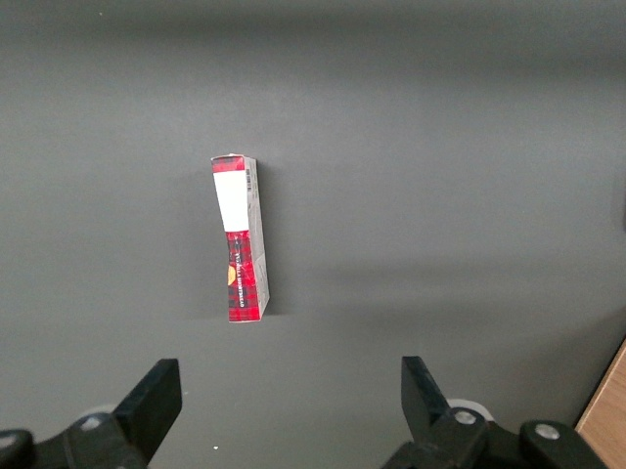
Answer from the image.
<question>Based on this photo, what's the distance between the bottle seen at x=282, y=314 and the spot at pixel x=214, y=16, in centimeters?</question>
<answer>no bottle in view</answer>
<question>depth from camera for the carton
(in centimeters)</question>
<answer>47.6</answer>
